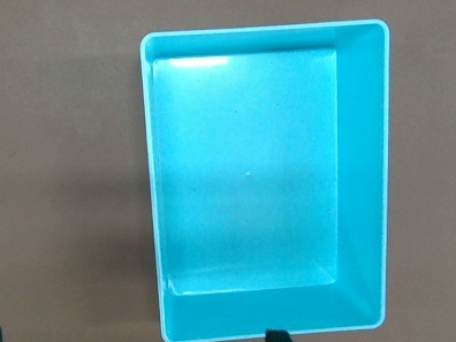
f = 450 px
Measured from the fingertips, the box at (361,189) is 0.410 metres away.
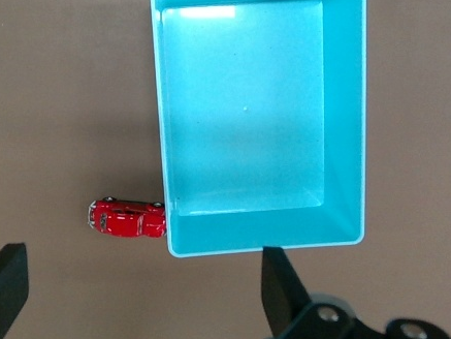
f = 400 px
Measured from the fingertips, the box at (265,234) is 0.389 metres away.
